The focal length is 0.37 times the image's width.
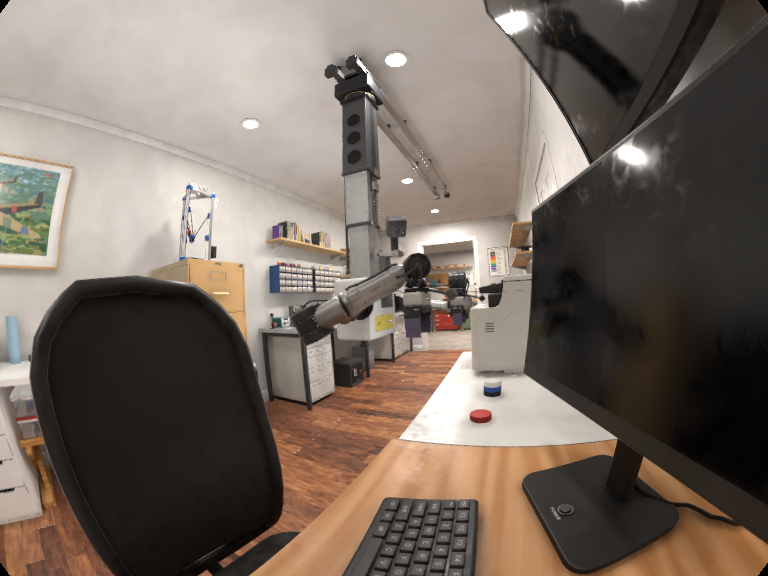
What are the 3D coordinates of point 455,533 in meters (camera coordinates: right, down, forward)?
(0.082, 0.283, 0.234)

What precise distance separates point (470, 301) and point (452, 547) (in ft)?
3.896

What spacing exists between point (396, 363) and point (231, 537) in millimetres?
4138

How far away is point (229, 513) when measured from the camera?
0.394m

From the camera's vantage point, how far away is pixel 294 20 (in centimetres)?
92.5

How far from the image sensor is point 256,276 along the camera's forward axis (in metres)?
2.789

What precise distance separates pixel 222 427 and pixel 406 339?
4898mm

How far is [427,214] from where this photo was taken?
185.03 inches

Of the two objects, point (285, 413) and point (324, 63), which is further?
point (285, 413)

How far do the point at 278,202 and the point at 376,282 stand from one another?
2872 millimetres

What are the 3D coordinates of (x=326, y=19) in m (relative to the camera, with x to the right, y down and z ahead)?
(-0.289, -1.348, 0.955)

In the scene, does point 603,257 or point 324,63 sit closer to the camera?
point 603,257

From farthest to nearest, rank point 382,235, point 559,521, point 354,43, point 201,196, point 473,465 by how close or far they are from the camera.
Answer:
1. point 382,235
2. point 201,196
3. point 354,43
4. point 473,465
5. point 559,521

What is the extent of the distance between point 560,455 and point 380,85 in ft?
6.702

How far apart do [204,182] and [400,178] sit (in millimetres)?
2142

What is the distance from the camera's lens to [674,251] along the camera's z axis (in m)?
0.155

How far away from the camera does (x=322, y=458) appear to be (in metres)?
1.624

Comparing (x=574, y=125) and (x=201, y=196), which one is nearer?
(x=574, y=125)

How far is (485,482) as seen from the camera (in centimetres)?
35.8

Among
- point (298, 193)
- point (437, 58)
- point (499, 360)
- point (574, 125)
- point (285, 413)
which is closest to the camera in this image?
point (574, 125)

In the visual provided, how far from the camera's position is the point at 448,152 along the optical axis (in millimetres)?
2535

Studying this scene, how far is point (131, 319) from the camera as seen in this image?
35.2 cm

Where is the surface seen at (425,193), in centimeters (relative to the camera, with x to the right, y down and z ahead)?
(56.3, -128.3, 369.2)
